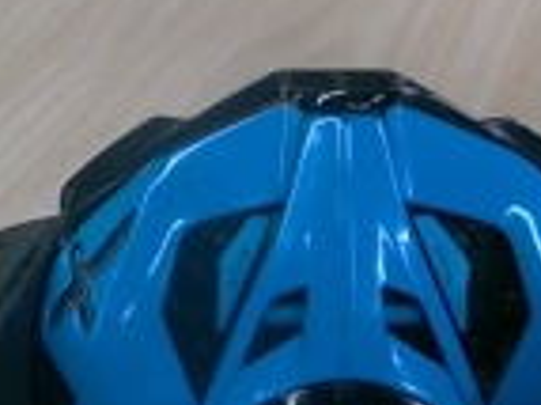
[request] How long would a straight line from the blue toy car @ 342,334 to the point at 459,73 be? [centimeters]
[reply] 21.5
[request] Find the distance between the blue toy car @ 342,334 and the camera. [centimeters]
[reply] 7.4
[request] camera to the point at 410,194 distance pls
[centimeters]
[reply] 7.7
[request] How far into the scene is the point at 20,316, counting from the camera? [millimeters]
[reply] 79
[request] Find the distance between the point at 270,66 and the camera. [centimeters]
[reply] 26.2
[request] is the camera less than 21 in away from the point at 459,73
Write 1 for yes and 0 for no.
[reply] 1
